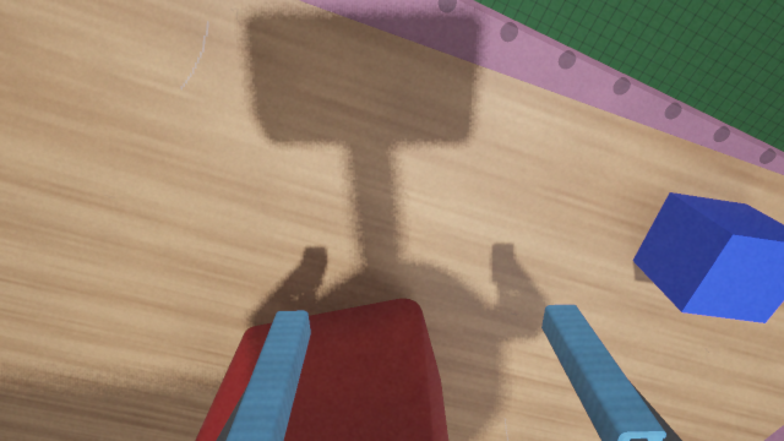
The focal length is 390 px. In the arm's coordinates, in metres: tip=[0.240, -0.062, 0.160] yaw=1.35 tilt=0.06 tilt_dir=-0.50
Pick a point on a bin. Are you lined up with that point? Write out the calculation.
Bin: at (350, 379)
Where the gripper would land: (415, 214)
Error right in the image ≈ -0.026 m
Error up in the image ≈ -0.050 m
Image right, in the arm's axes = (cos(yaw), sin(yaw)) = (cos(1.35), sin(1.35)) = (0.219, 0.976)
Image up, in the arm's axes = (-sin(yaw), cos(yaw)) = (-0.976, 0.219)
Move = error right × image right + error up × image up = -0.026 × (0.219, 0.976) + (-0.050) × (-0.976, 0.219) = (0.043, -0.036) m
New position = tip + move = (0.240, -0.062) + (0.043, -0.036) = (0.283, -0.098) m
Length of the move = √(0.043² + (-0.036)²) = 0.056 m
Lined up (within 0.02 m)? 0.056 ≥ 0.02, so no
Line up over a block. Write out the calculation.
Block: at (716, 257)
Where the gripper would land: (415, 214)
Error right in the image ≈ 0.102 m
Error up in the image ≈ -0.001 m
Image right, in the arm's axes = (cos(yaw), sin(yaw)) = (cos(1.35), sin(1.35)) = (0.219, 0.976)
Image up, in the arm's axes = (-sin(yaw), cos(yaw)) = (-0.976, 0.219)
Move = error right × image right + error up × image up = 0.102 × (0.219, 0.976) + (-0.001) × (-0.976, 0.219) = (0.023, 0.099) m
New position = tip + move = (0.240, -0.062) + (0.023, 0.099) = (0.263, 0.037) m
Length of the move = √(0.023² + 0.099²) = 0.102 m
Lined up already (within 0.02 m)? 0.102 ≥ 0.02, so no
